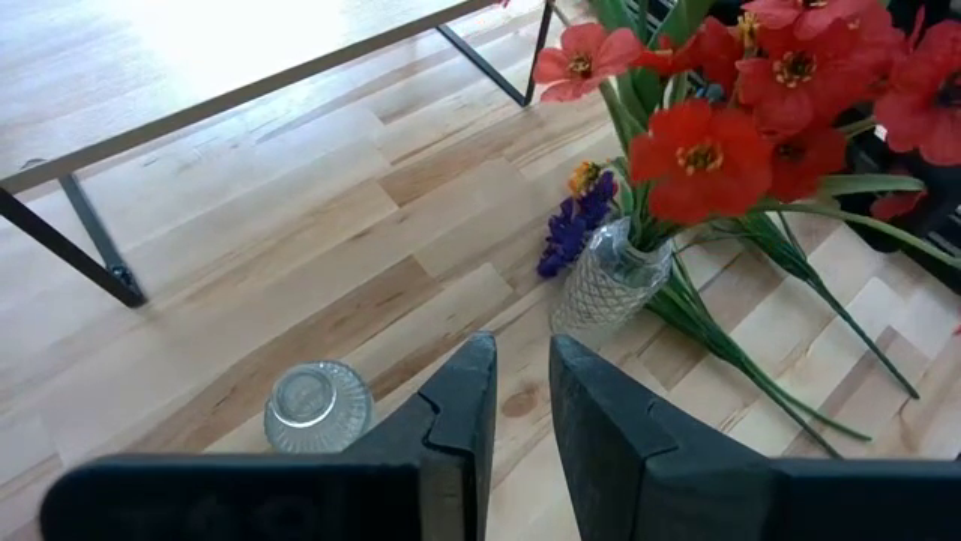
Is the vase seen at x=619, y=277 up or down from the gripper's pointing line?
In the gripper's frame, pointing straight at the vase seen at x=619, y=277 requires the gripper to move down.
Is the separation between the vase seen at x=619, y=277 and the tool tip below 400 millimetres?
Yep.
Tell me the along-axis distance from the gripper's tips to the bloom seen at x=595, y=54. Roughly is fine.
About 105 millimetres.
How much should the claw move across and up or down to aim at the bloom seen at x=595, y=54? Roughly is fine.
32 millimetres right and 71 millimetres up, then it's aligned.
